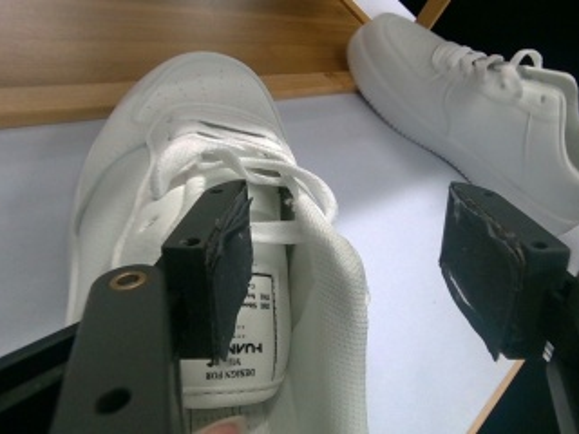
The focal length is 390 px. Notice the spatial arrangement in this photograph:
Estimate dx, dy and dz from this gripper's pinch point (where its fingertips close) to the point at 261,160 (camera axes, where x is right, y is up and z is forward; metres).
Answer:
(-0.024, 0.016, 0.040)

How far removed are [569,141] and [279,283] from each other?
0.319 meters

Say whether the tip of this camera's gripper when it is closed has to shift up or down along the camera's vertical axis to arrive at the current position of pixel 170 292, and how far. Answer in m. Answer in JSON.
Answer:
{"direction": "down", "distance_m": 0.019}

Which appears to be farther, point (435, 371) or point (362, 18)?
point (362, 18)

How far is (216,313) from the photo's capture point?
0.265ft

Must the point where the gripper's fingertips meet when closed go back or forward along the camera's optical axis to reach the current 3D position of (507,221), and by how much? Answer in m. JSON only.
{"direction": "back", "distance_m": 0.024}

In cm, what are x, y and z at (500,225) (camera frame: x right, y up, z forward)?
(4.6, -0.2, 8.2)

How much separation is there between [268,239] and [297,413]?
6.5cm

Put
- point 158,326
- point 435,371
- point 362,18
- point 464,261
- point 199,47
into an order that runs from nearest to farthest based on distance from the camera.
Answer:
point 158,326
point 464,261
point 435,371
point 199,47
point 362,18

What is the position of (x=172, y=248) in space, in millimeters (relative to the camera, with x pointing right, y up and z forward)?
(-22, -6, 77)

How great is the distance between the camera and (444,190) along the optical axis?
0.347 metres

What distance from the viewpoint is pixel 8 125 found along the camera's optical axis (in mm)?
215

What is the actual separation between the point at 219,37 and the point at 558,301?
1.094 ft

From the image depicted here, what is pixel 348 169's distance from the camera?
308 millimetres

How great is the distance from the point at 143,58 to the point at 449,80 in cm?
24.6

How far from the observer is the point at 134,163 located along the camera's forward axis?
0.525 feet

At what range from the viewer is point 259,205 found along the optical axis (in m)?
0.156

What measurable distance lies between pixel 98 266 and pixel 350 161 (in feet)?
0.702

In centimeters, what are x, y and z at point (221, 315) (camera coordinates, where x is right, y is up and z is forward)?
(-1.4, -2.1, 8.4)

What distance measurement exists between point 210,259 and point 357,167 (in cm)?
25.1

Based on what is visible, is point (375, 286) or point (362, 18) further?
point (362, 18)

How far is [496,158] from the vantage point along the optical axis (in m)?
0.332

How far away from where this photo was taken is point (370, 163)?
12.73 inches

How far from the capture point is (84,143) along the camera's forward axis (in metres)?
0.227

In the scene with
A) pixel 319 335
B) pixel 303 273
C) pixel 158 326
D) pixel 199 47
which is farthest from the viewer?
pixel 199 47

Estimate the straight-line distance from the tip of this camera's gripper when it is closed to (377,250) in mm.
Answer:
170

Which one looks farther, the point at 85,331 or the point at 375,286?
the point at 375,286
